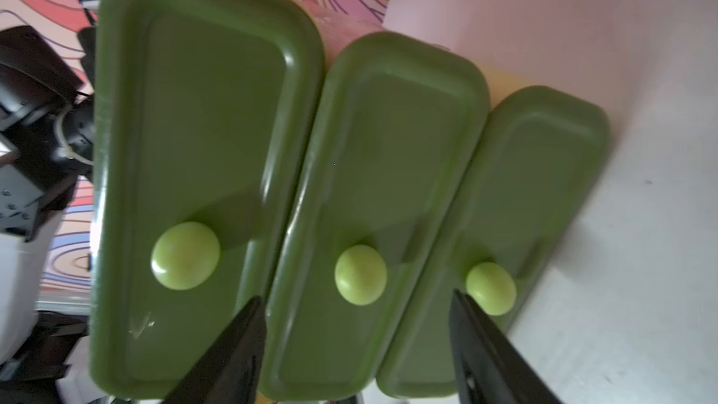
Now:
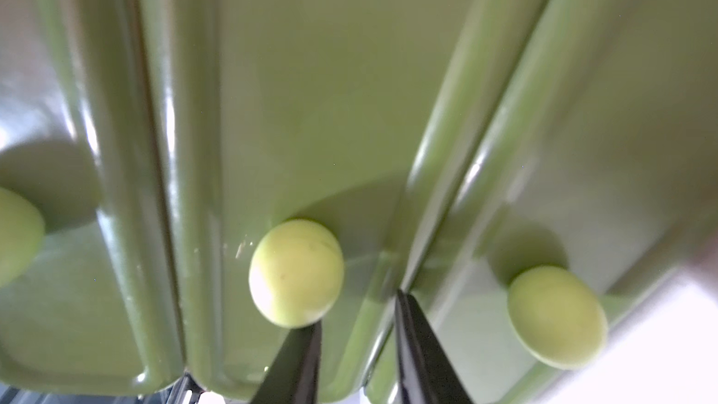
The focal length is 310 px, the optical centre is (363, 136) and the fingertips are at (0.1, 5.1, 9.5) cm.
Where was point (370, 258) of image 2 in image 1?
[395, 269]
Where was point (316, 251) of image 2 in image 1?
[369, 259]
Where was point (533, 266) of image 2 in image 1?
[481, 261]
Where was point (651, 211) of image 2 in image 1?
[528, 230]
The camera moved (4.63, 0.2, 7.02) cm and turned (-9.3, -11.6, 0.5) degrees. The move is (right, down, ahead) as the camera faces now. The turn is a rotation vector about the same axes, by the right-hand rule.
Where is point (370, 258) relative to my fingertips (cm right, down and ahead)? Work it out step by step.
Same point in image 1: (395, 269)
Lens distortion: small
Without the rotation = (395, 269) rotated by (9.3, 11.6, -0.5) degrees = (458, 216)
Disparity in x = 458 - 370 = 88 px
Pixels from centre = 458 - 363 = 95 px
Depth = (focal length * move right - pixels from centre * move ahead) / disparity = (310 * 4.63 - 95 * 7.02) / 88 = (1435.3 - 666.9) / 88 = 768.4 / 88 = 8.7 cm
Right of the camera ~ 0.2 cm
Down from the camera ~ 3.2 cm
Offset = (right, down, depth) - fingertips = (0.2, 3.2, 8.7) - (0.1, 5.1, 9.5) = (0.1, -1.9, -0.8) cm
Between the fingers? no
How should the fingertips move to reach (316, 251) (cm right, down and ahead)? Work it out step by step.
Same point in image 1: (369, 259)
Lens distortion: small
Without the rotation = (369, 259) rotated by (9.3, 11.6, -0.5) degrees = (432, 206)
Disparity in x = 432 - 316 = 116 px
Pixels from centre = 432 - 363 = 69 px
Depth = (focal length * move right - pixels from centre * move ahead) / disparity = (310 * 4.63 - 69 * 7.02) / 116 = (1435.3 - 484.38) / 116 = 950.92 / 116 = 8.2 cm
Right of the camera ~ -1.2 cm
Down from the camera ~ 2.9 cm
Offset = (right, down, depth) - fingertips = (-1.2, 2.9, 8.2) - (0.1, 5.1, 9.5) = (-1.3, -2.2, -1.3) cm
Between the fingers? no
